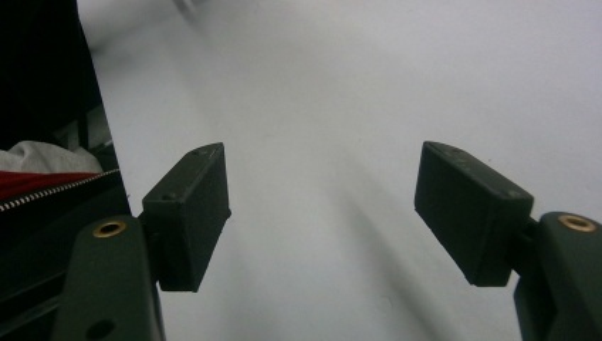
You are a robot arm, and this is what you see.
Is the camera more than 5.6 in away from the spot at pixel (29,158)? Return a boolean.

true

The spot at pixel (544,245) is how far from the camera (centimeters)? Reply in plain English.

In camera coordinates, the spot at pixel (544,245) has a depth of 6.5 cm.

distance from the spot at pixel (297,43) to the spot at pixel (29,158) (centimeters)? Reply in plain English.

The estimated distance from the spot at pixel (29,158) to the spot at pixel (297,43) is 22.6 cm.

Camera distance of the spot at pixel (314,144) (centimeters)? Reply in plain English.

From the lens, the spot at pixel (314,144) is about 18.9 cm away.

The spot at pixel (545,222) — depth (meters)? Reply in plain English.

Relative to the camera, the spot at pixel (545,222) sits at a depth of 0.068 m.

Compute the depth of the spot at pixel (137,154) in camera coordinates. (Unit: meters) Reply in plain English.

The camera sees the spot at pixel (137,154) at a depth of 0.229 m.

